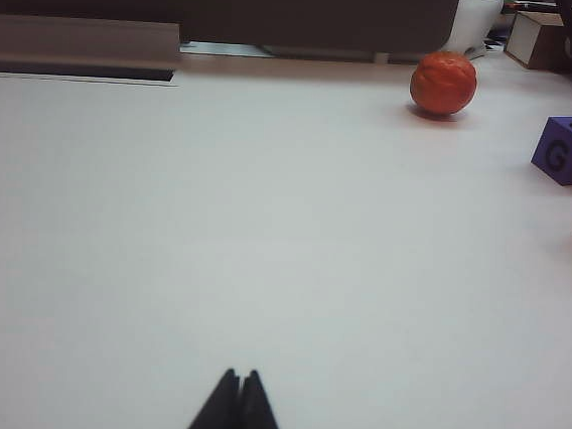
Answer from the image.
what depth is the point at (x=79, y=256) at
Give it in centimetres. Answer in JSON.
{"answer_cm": 32}
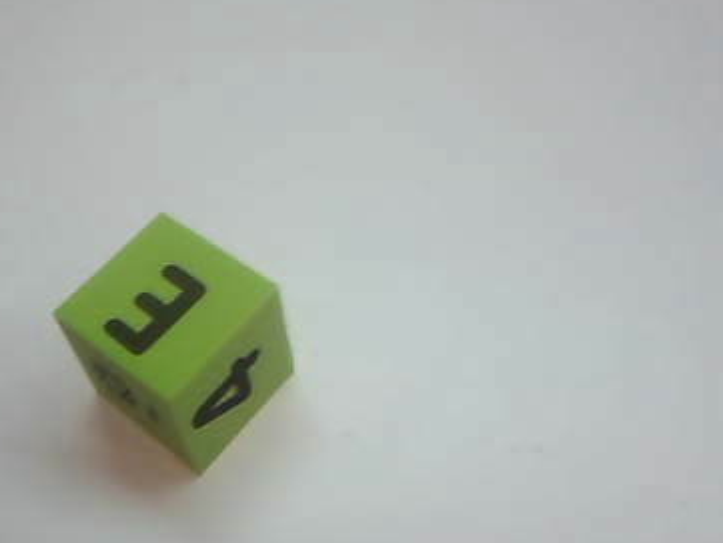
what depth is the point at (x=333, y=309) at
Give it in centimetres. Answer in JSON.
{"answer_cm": 33}
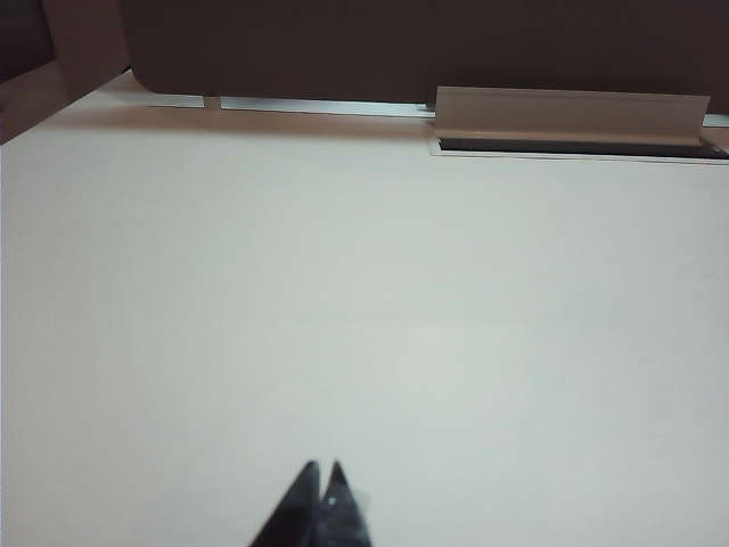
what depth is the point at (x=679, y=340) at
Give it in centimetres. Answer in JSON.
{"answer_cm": 35}
